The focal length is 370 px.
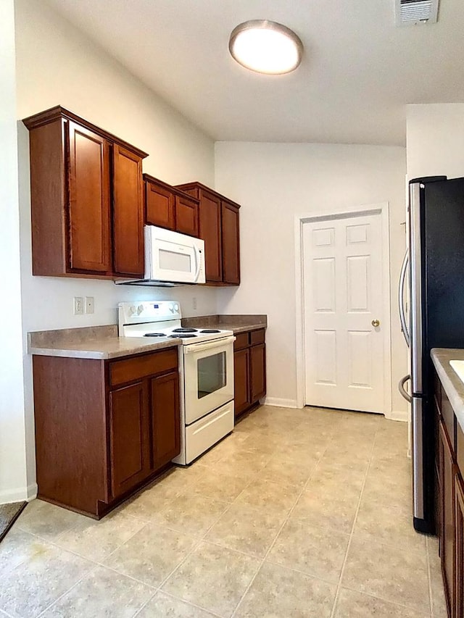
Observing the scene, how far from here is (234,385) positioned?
3.30 meters

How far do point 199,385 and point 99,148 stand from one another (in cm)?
170

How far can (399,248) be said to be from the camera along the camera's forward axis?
335 cm

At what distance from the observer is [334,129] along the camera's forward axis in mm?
3174

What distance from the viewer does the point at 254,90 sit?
2.67 m

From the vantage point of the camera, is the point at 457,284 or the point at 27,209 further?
the point at 27,209

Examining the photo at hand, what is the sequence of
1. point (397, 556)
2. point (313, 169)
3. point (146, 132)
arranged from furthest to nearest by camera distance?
point (313, 169), point (146, 132), point (397, 556)

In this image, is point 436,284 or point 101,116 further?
point 101,116

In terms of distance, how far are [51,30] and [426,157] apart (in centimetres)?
251

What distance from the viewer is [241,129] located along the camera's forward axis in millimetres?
3566

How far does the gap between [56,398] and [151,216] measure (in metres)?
1.42

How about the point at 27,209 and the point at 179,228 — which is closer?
the point at 27,209

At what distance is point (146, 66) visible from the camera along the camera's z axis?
272 cm

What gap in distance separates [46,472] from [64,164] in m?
1.75

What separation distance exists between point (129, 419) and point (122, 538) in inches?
22.2

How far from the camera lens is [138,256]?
2.58 meters

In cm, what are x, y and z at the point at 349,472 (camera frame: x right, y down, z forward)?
(76, 107, 240)

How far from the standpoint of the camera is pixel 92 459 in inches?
76.4

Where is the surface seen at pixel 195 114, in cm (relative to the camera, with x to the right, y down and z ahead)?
(-34, -181, 343)

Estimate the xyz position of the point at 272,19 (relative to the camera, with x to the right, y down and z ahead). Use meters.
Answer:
(0.20, -1.47, 1.87)

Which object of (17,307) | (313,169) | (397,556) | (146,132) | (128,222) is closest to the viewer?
(397,556)

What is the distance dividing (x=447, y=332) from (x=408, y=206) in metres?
0.69

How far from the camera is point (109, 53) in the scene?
8.70 feet
